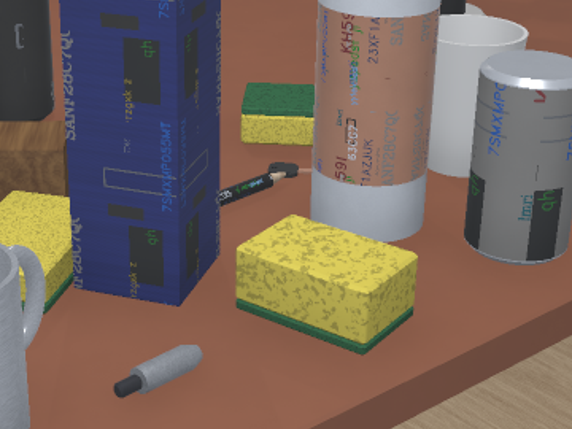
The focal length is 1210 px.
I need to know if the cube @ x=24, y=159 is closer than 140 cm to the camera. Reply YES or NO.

YES

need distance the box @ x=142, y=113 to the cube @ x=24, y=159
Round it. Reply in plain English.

The distance from the box @ x=142, y=113 to the cube @ x=24, y=159 is 15 cm.

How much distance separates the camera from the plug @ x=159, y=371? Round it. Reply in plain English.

From the lens, the plug @ x=159, y=371 is about 62 cm away.

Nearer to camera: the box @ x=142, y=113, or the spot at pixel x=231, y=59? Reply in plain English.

Measured from the camera, the closer of the box @ x=142, y=113 and the spot at pixel x=231, y=59 is the box @ x=142, y=113.

